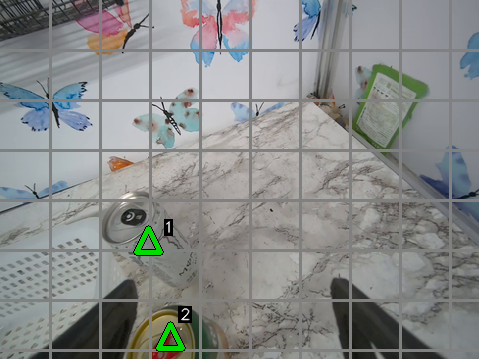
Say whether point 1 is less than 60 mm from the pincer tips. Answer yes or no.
No
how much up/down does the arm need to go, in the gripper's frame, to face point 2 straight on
It's 82 mm down.
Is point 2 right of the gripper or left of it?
Confirmed: left.
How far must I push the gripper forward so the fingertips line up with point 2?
Roughly 25 mm ahead of the tips.
